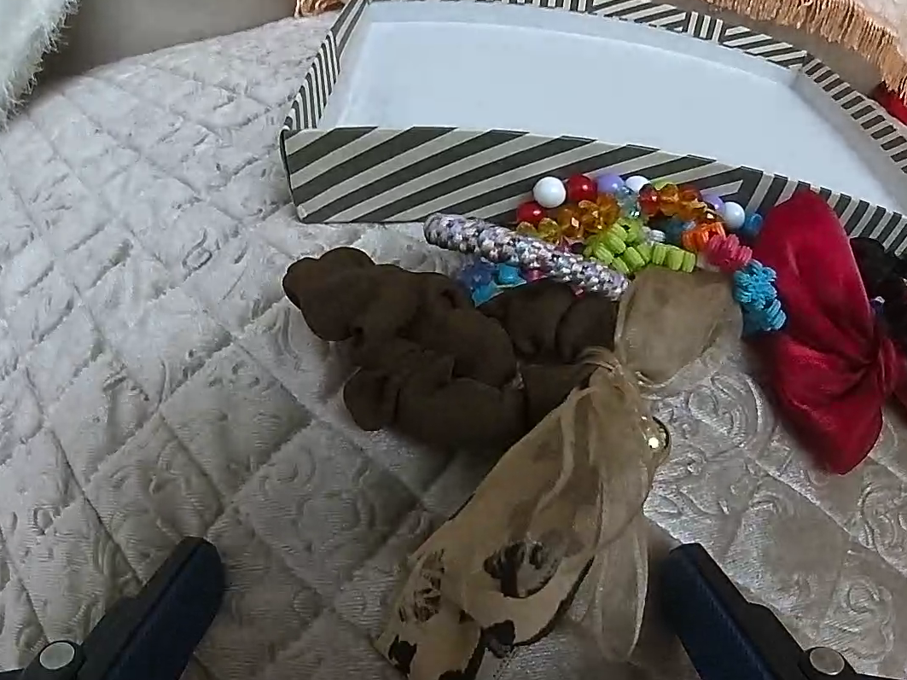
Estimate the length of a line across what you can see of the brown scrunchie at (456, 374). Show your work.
Physical span ~ 3.8 cm
Edge pixels: (426, 442), (453, 280)
Span in the image = sqrt((453 - 426)**2 + (442 - 280)**2) = 164 px
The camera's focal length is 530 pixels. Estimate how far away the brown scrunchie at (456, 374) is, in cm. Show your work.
Depth = focal length * physical span / span in the image = 530 * 3.8 / 164 = 12.3 cm
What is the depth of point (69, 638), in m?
0.09
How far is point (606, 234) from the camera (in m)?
0.14
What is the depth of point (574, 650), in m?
0.10
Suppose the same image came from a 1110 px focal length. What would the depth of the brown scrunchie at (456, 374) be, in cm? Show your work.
Depth = focal length * physical span / span in the image = 1110 * 3.8 / 164 = 25.7 cm
